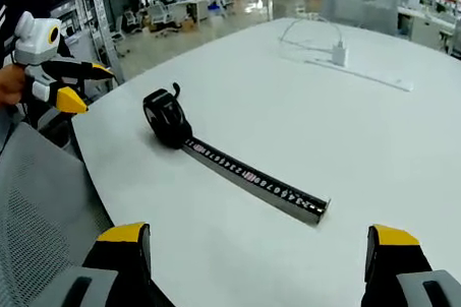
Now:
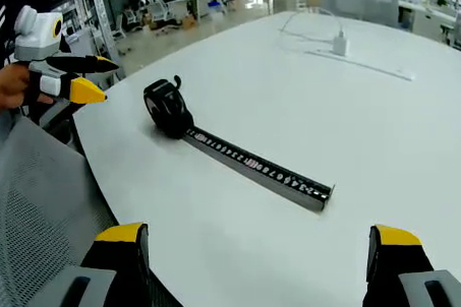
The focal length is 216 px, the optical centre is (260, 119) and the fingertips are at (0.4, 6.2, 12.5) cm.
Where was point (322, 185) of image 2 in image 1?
[318, 199]
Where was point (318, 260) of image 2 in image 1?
[313, 271]
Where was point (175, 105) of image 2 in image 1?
[174, 115]
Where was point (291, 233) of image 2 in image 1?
[287, 245]
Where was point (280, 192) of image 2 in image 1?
[277, 205]
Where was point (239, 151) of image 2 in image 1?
[237, 164]
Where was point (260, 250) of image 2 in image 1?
[256, 261]
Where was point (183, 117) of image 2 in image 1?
[182, 128]
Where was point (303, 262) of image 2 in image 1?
[299, 273]
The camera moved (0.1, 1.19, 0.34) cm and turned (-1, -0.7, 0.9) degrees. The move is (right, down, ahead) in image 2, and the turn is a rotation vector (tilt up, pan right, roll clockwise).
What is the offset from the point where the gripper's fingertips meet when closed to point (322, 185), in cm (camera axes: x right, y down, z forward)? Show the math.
Match in image 1: (318, 199)
Lens distortion: small
Corrected for the turn = (318, 199) rotated by (1, 0.7, -0.9) degrees = (322, 194)
Parallax in y = 194 - 185 = 9 px, too small to triangulate
Depth: about 22.8 cm
Right of the camera: about 7.0 cm
Down from the camera: about 7.4 cm
From the fingertips = (right, down, depth) - fingertips = (7.0, 7.4, 22.8) - (0.4, 6.2, 12.5) = (6.6, 1.2, 10.3) cm
If I closed now, would that point be between the fingertips? no
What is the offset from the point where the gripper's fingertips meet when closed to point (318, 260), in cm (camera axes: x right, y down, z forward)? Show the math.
Match in image 1: (313, 271)
Lens distortion: too large to triangulate
Depth: about 17.1 cm
Right of the camera: about 5.6 cm
Down from the camera: about 13.6 cm
From the fingertips = (right, down, depth) - fingertips = (5.6, 13.6, 17.1) - (0.4, 6.2, 12.5) = (5.2, 7.4, 4.6) cm
If I closed now, would that point be between the fingertips? no
